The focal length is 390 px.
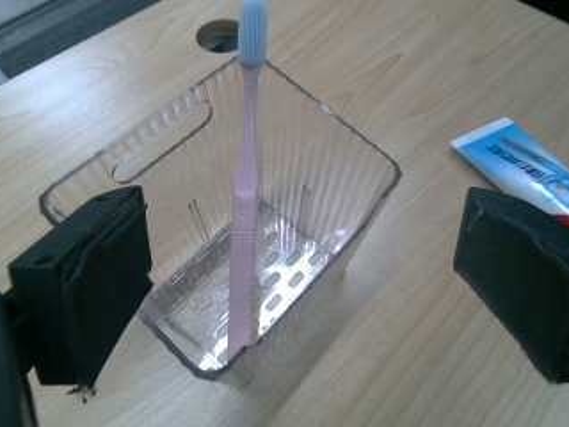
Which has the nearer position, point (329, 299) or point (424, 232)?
point (329, 299)

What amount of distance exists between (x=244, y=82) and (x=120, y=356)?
0.545ft

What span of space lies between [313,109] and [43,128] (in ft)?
0.792

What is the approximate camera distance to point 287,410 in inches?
8.18

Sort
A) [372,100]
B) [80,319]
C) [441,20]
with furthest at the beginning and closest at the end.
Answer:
1. [441,20]
2. [372,100]
3. [80,319]

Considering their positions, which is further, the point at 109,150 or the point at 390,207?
the point at 390,207

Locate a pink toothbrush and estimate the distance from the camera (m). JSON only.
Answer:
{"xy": [242, 194], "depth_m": 0.183}

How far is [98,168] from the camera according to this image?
14.9cm

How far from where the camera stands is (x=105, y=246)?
73mm

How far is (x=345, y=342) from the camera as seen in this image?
0.740 feet

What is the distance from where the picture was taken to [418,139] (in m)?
0.301

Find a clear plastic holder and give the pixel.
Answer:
(336, 168)

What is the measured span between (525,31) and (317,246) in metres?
0.310

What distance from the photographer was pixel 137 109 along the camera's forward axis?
1.024 ft

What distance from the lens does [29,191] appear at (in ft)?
0.891

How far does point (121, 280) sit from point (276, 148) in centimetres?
14.4

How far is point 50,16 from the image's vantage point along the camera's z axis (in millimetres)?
1315

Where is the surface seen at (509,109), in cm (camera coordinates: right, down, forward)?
(18.5, -8.6, 31.9)

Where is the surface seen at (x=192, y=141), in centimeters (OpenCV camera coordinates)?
(-4.3, -3.4, 18.1)
